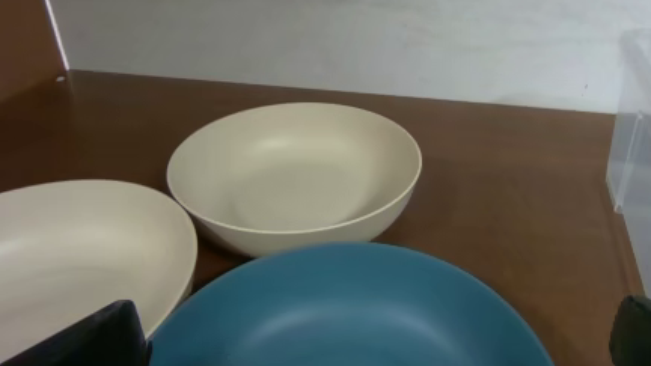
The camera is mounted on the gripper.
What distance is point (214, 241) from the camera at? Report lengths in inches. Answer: 14.2 in
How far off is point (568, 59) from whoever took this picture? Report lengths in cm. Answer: 54.0 cm
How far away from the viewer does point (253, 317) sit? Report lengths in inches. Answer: 11.6 in
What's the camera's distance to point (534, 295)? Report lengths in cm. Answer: 32.7 cm
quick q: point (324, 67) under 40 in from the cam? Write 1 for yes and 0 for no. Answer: 1
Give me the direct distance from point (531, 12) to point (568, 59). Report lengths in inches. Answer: 2.9 in
